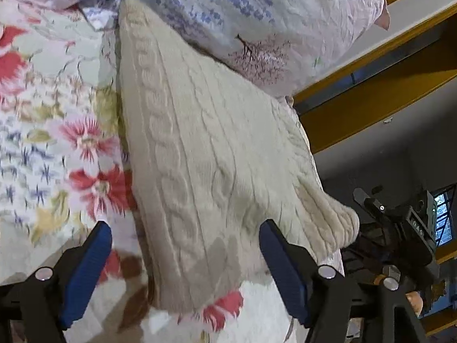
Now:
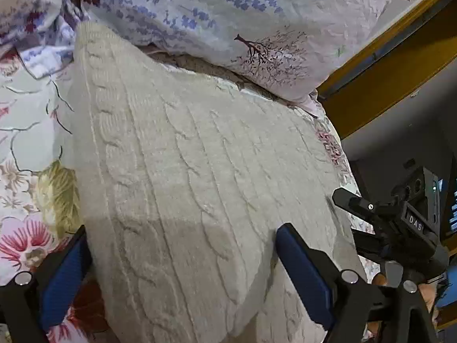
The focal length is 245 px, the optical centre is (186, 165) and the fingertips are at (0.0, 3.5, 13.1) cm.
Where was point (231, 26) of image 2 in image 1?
[235, 27]
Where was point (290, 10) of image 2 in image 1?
[281, 22]
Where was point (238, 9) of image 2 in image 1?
[242, 15]
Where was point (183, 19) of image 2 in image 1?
[202, 15]
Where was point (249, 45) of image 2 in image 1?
[244, 44]
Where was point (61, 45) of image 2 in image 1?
[114, 11]
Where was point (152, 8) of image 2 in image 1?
[182, 2]
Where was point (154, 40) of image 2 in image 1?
[176, 26]
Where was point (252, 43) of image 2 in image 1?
[247, 43]
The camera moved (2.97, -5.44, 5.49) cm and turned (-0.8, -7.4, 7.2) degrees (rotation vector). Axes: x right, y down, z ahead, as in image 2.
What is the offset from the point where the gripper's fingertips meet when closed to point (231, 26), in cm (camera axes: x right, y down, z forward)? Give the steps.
Same point in image 1: (235, 27)
Lens distortion: too large to triangulate
Estimated depth ≈ 21.0 cm
Right of the camera ≈ 4.4 cm
Down from the camera ≈ -13.6 cm
Offset = (right, down, depth) - fingertips = (4.4, -13.6, 21.0) - (0.0, 3.5, 13.1) = (4.4, -17.1, 7.9) cm
If I closed now, would that point be between the fingertips? no
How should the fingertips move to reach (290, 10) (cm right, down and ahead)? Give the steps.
Same point in image 1: (281, 22)
Lens distortion: too large to triangulate
Estimated depth ≈ 20.0 cm
Right of the camera ≈ 10.8 cm
Down from the camera ≈ -16.0 cm
Offset = (right, down, depth) - fingertips = (10.8, -16.0, 20.0) - (0.0, 3.5, 13.1) = (10.8, -19.5, 6.9) cm
If I closed now, would that point be between the fingertips? no
